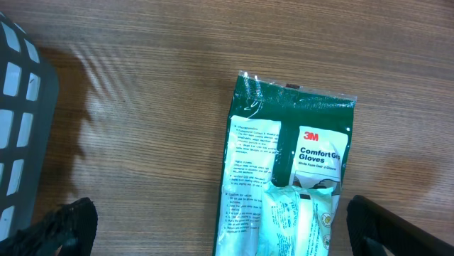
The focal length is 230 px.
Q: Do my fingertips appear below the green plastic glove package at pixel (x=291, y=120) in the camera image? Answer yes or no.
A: yes
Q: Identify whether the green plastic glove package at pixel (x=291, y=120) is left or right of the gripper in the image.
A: right
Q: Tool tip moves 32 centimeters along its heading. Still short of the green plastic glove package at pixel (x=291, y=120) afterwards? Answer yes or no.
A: no
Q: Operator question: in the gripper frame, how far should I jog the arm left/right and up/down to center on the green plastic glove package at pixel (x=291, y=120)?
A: right: 6.5 centimeters / down: 2.4 centimeters
